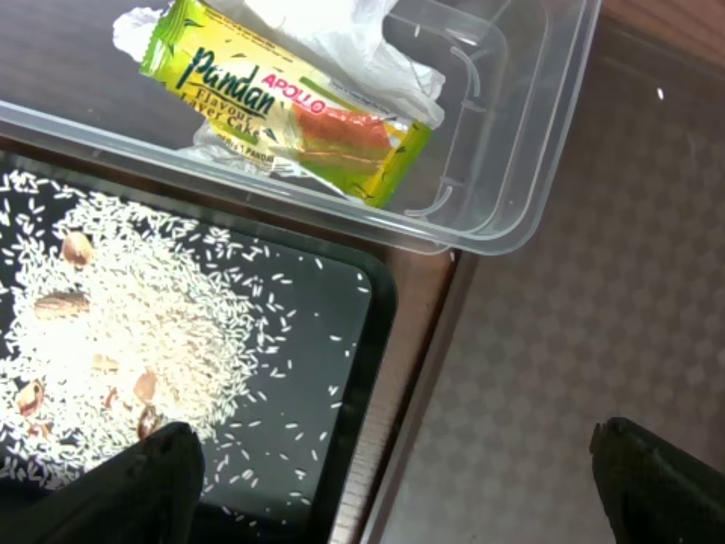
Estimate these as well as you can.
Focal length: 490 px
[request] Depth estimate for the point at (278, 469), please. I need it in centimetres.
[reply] 29.1 cm
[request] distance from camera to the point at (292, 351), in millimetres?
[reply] 289 mm
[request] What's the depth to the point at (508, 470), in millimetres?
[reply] 300 mm
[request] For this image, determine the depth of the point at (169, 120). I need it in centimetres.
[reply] 27.6 cm
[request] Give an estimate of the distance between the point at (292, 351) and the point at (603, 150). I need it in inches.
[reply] 8.9 in
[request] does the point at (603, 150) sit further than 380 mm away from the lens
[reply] no
